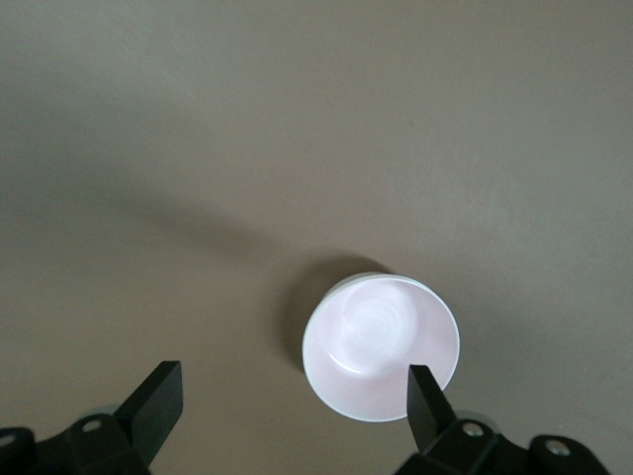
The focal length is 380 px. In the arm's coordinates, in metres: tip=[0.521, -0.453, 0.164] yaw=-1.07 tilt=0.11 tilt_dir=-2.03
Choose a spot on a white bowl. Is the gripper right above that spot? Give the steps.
White bowl: at (379, 324)
Spot straight below the gripper: (295, 284)
Offset right in the picture ~ 0.068 m
Offset up in the picture ~ -0.033 m
Picture right, in the arm's axes = (cos(yaw), sin(yaw)) = (cos(-1.07), sin(-1.07)) = (0.480, -0.877)
Picture up, in the arm's axes = (-sin(yaw), cos(yaw)) = (0.877, 0.480)
Move = offset right * picture right + offset up * picture up = 0.068 * (0.480, -0.877) + (-0.033) * (0.877, 0.480) = (0.004, -0.075) m
Goal = tip + move = (0.521, -0.453) + (0.004, -0.075) = (0.525, -0.528) m
Length of the move = sqrt(0.004**2 + (-0.075)**2) = 0.075 m
Lined up (within 0.02 m)? 0.075 >= 0.02, so no
